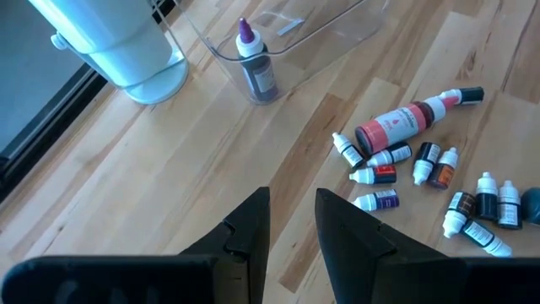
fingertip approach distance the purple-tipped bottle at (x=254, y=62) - 22.6 cm
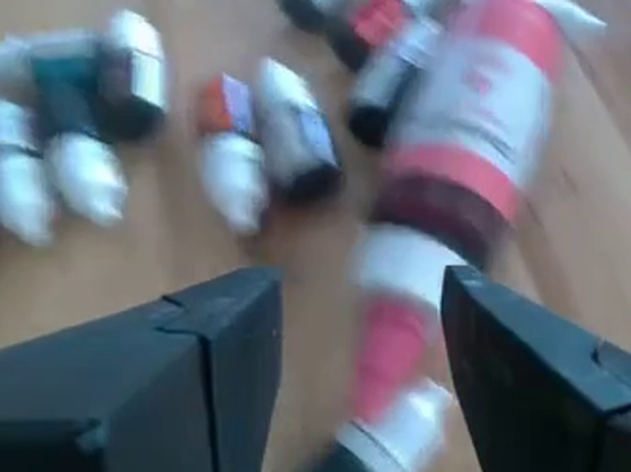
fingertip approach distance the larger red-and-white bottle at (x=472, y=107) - 5.6 cm
